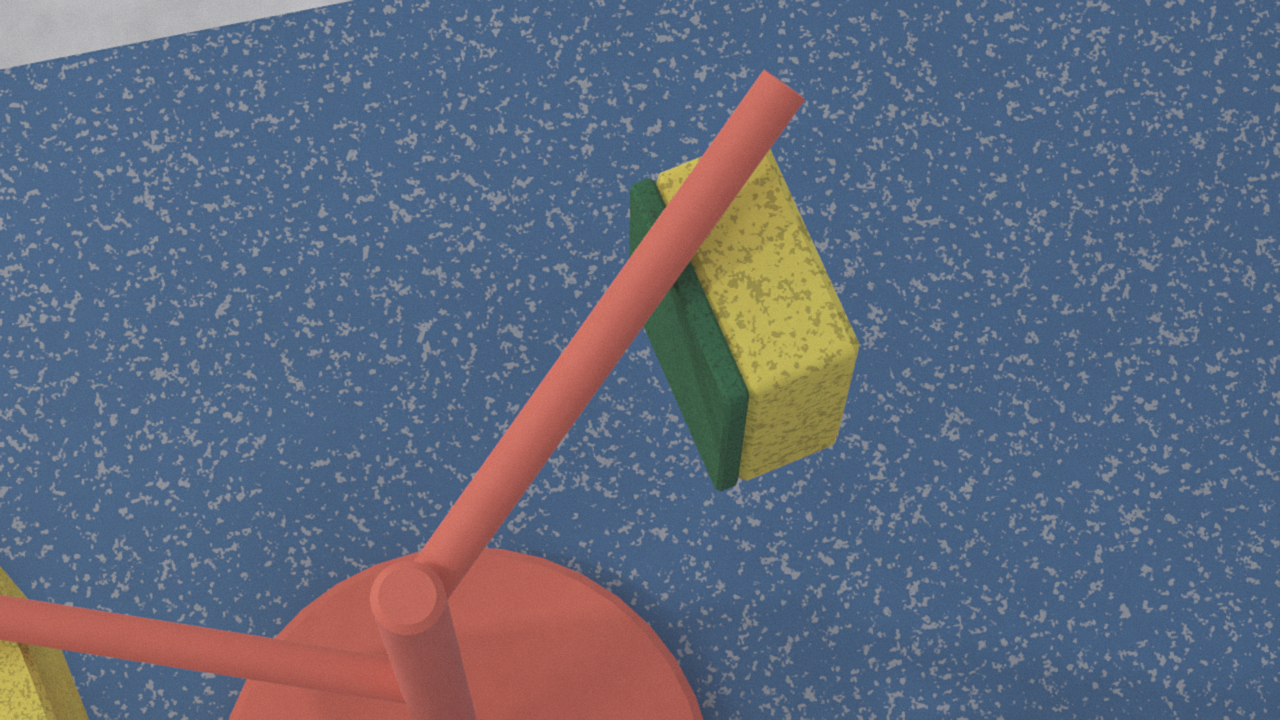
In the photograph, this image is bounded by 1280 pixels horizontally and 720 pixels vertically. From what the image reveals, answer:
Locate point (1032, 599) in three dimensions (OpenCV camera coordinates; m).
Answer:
(0.125, 0.077, 1.114)

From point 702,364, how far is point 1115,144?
38.3cm

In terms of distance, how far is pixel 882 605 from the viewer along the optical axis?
43.83 inches

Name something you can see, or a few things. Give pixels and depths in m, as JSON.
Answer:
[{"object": "sponge", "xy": [750, 330], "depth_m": 0.798}]

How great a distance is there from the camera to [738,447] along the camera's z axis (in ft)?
2.750

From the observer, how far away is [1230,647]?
1.110 meters

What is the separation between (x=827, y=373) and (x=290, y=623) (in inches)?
13.47

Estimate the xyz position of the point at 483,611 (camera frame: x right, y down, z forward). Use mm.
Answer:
(-49, 79, 1098)

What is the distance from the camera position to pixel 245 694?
1.092 metres

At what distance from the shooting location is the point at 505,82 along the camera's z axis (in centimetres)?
116.0

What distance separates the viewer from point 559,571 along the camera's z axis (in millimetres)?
1102

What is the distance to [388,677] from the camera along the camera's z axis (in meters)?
0.901

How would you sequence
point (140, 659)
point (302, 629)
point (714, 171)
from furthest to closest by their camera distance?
point (302, 629), point (140, 659), point (714, 171)

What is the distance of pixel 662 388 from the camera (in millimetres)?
1132

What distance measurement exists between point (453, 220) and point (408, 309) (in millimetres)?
34

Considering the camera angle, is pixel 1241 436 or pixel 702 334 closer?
pixel 702 334

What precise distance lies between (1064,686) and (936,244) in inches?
5.96

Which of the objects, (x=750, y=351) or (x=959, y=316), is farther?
(x=959, y=316)
